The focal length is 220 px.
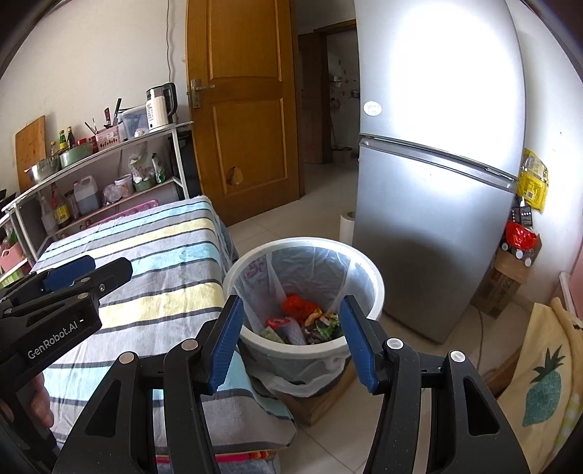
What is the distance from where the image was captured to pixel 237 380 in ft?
0.543

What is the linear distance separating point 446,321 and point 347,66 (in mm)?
3607

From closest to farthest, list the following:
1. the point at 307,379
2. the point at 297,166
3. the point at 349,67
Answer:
1. the point at 307,379
2. the point at 297,166
3. the point at 349,67

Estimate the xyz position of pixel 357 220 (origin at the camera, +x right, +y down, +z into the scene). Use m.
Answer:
(0.231, -0.084, 0.736)

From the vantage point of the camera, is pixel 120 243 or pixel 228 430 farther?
pixel 120 243

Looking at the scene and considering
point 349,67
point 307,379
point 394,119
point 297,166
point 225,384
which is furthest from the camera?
point 349,67

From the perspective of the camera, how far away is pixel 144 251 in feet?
1.114

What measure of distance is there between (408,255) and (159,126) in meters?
1.176

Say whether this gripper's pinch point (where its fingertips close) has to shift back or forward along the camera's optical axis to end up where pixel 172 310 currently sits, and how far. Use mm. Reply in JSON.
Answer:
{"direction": "forward", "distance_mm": 99}

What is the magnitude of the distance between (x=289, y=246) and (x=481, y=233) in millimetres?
471

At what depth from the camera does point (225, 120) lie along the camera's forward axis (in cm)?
115.1

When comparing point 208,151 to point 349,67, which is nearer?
point 208,151

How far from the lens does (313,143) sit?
2770 mm

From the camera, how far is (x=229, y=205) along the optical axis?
141.7cm

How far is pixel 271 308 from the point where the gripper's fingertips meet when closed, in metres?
0.327

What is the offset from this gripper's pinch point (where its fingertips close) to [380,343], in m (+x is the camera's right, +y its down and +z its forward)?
(0.034, 0.002, -0.053)

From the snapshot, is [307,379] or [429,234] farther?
[429,234]

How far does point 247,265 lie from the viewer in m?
0.385

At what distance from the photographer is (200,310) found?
9.07 inches

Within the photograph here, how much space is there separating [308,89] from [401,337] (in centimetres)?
291.0

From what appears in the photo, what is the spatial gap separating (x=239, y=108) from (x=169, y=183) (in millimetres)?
666

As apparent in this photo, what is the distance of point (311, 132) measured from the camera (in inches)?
106.03

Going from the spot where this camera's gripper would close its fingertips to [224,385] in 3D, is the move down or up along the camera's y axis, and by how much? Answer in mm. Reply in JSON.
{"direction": "down", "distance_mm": 82}

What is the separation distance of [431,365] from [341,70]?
147.26 inches

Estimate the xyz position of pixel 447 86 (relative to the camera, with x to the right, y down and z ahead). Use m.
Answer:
(0.369, -0.370, 0.324)

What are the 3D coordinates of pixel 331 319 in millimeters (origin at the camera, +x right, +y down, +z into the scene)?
(78, 138, 397)

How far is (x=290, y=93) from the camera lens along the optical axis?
52.18 inches
